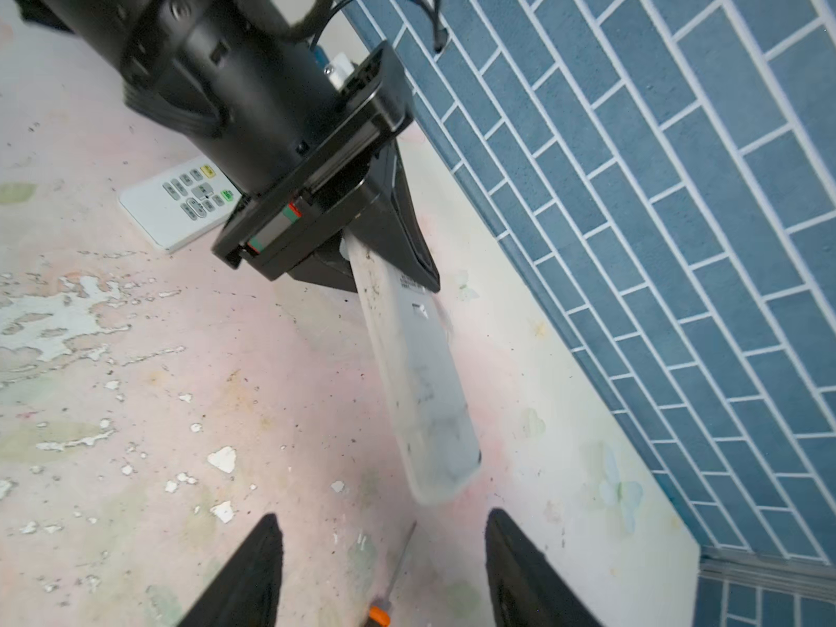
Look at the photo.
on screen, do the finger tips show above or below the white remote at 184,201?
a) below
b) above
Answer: a
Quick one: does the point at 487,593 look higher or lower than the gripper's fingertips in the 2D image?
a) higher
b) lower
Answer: b
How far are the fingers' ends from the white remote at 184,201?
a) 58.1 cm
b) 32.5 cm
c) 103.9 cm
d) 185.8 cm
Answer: b
